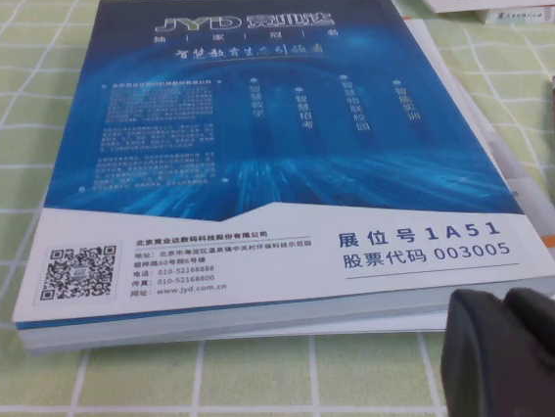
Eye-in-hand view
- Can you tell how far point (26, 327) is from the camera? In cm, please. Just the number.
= 22
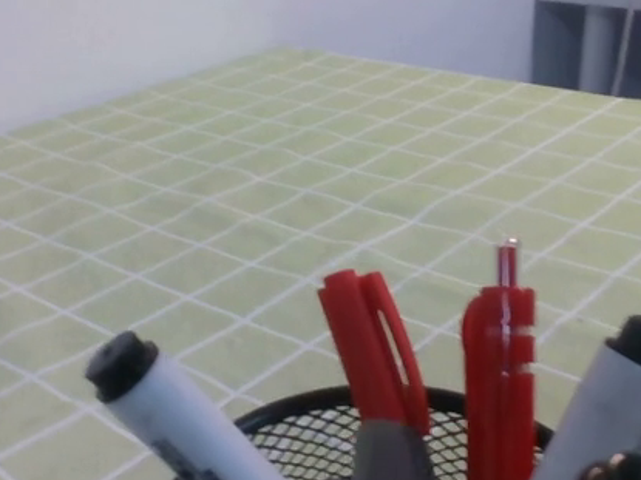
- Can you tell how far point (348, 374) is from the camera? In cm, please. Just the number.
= 21
